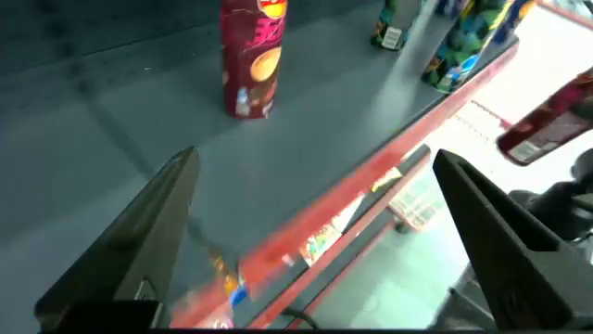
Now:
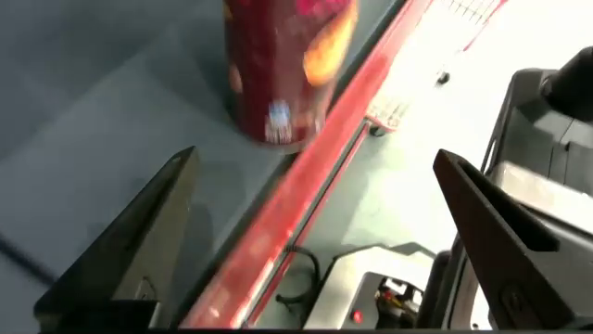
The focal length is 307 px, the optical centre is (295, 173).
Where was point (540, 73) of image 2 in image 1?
[527, 196]
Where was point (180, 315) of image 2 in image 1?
[246, 251]
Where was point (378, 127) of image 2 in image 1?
[403, 224]
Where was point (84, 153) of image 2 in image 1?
[215, 160]
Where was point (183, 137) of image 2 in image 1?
[267, 165]
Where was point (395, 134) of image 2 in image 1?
[418, 235]
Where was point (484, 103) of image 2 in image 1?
hidden
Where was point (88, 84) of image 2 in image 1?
[223, 127]
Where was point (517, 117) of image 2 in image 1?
hidden
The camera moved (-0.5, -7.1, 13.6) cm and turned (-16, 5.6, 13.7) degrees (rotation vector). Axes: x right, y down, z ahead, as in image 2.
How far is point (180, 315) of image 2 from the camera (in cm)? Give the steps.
Same point in image 1: (246, 251)
Lens distortion: small
Without the rotation = (246, 251) rotated by (16, -5.6, -13.7) degrees = (227, 178)
Disparity in y = 178 − 315 = -137 px
Pixels from centre = 178 − 173 = 5 px
Depth = (focal length × move down − pixels from centre × move ahead) / disparity = (307 × (-7.1) − 5 × 13.6) / (-137) = (-2179.7 − 68) / (-137) = -2247.7 / (-137) = 16.4 cm
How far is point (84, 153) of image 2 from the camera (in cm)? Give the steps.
Same point in image 1: (215, 160)
Lens distortion: small
Without the rotation = (215, 160) rotated by (16, -5.6, -13.7) degrees = (166, 95)
Disparity in x = 166 − 84 = 82 px
Pixels from centre = 166 − 295 = -129 px
Depth = (focal length × move right − pixels from centre × move ahead) / disparity = (307 × (-0.5) − (-129) × 13.6) / 82 = (-153.5 − (-1754.4)) / 82 = 1600.9 / 82 = 19.5 cm
